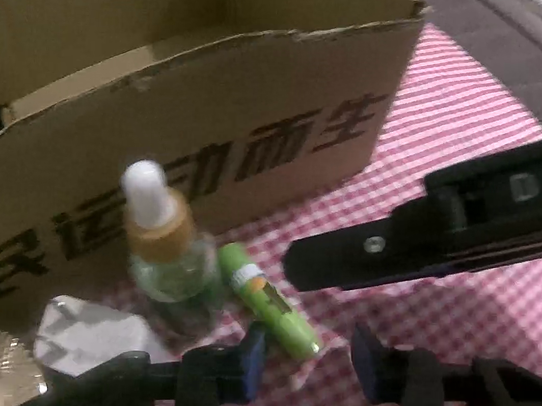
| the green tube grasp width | 15 mm |
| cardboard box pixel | column 204, row 109 |
